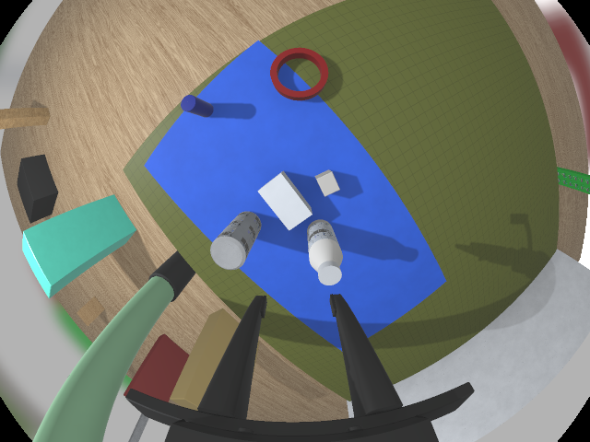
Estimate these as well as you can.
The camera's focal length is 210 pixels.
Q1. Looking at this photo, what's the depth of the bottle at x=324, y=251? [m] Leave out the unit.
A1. 0.287

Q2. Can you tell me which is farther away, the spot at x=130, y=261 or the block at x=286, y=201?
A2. spot at x=130, y=261

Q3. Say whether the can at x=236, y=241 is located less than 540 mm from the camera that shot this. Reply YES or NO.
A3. YES

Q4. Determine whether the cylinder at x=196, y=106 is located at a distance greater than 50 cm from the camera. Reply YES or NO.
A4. NO

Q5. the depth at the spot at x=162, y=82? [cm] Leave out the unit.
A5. 103.3

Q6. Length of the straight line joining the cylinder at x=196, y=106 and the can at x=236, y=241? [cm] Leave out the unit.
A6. 22.2

